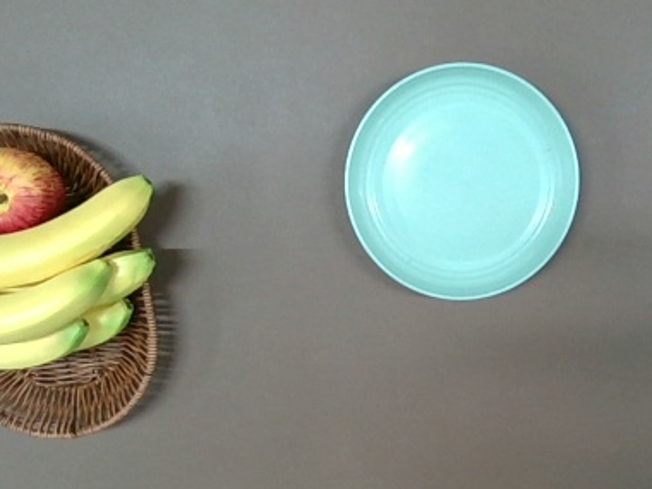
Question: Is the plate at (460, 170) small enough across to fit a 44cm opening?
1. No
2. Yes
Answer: 2.

